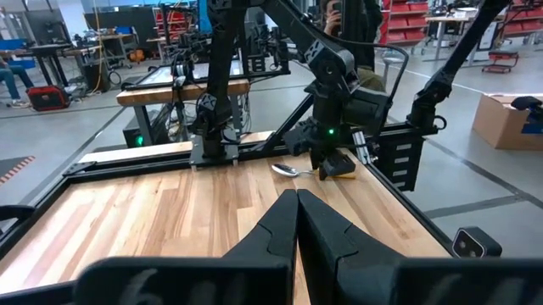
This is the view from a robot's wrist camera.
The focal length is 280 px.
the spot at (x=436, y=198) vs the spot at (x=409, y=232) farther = spot at (x=436, y=198)
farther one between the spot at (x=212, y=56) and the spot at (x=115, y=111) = spot at (x=115, y=111)
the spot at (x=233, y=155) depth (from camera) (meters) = 0.73
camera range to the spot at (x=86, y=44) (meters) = 4.88
